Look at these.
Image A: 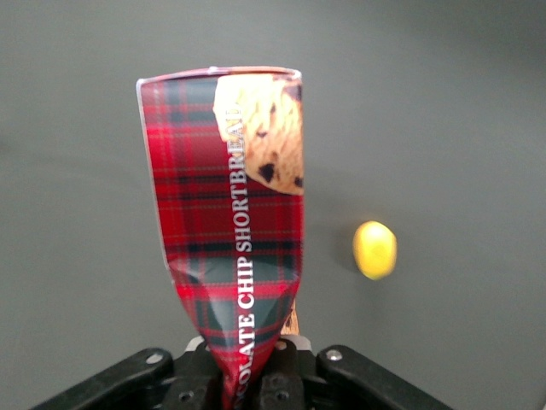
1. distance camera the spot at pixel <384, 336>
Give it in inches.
About 21.3 inches.
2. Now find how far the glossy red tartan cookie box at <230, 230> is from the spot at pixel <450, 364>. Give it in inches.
About 24.3 inches.
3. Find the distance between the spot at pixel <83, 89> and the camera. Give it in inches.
About 17.7 inches.
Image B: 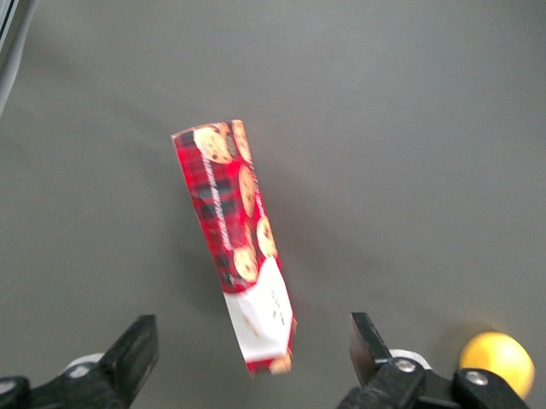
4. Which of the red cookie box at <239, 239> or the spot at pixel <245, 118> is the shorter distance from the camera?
The red cookie box at <239, 239>.
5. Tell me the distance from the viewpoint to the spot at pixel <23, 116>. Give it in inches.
About 14.8 inches.
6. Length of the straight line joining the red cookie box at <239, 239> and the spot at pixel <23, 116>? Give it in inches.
About 11.8 inches.
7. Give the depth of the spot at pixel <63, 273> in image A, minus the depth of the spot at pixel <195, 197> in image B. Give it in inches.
9.7 inches.
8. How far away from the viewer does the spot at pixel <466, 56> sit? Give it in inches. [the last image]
About 13.0 inches.
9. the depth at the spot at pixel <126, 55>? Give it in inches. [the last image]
About 13.8 inches.
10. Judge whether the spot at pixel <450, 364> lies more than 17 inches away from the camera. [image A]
Yes.
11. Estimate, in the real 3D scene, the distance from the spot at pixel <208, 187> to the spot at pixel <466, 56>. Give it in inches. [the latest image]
About 11.3 inches.
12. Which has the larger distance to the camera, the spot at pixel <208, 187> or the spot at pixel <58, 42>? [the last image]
The spot at pixel <58, 42>.
